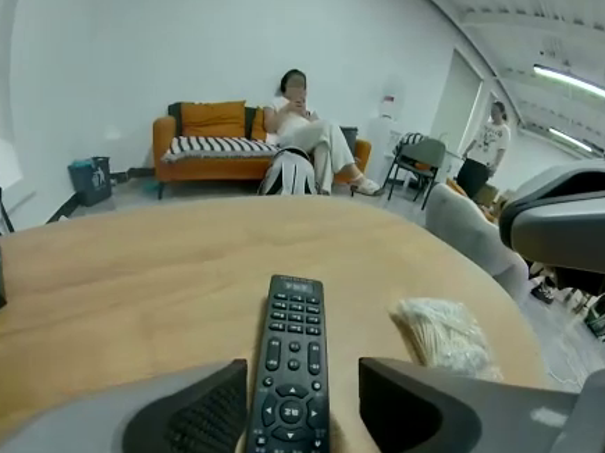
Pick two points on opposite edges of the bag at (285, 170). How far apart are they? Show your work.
Actual size: about 28.4 cm
Endpoints: (267, 170), (313, 170)
Size in pixels = 313 - 267 = 46 px
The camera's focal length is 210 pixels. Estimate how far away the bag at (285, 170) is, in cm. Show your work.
Depth = focal length * actual size / size in pixels = 210 * 28.4 / 46 = 129.7 cm
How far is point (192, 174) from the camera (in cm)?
125.8
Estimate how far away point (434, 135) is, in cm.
273.1
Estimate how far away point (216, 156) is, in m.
1.25
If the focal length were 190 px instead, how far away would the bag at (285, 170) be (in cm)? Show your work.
Depth = focal length * actual size / size in pixels = 190 * 28.4 / 46 = 117.3 cm
